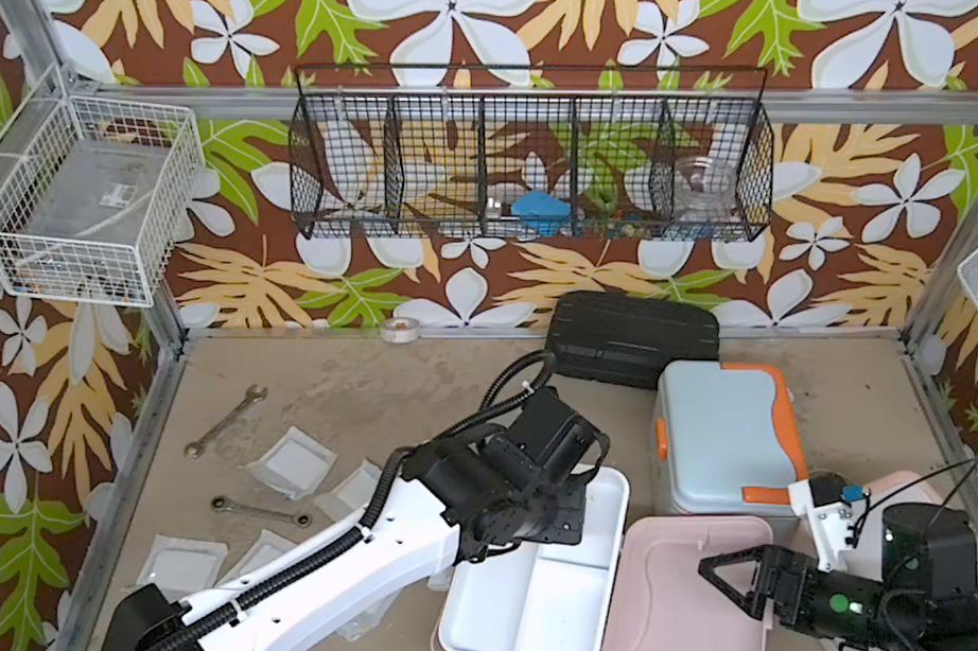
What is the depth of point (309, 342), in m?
1.246
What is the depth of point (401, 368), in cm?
119.6
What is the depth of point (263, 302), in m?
1.232
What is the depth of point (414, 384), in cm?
117.5
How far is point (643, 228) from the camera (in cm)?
95.9
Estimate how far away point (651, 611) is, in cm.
81.1
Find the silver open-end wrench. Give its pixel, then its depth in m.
(252, 392), 1.156 m
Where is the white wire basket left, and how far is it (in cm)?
(82, 210), 86.6 cm
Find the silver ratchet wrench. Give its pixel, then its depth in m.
(222, 504), 1.031 m
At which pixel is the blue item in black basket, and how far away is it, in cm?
(544, 214), 96.4 cm
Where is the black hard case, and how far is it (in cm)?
(629, 337), 112.1 cm
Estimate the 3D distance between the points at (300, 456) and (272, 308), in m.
0.291
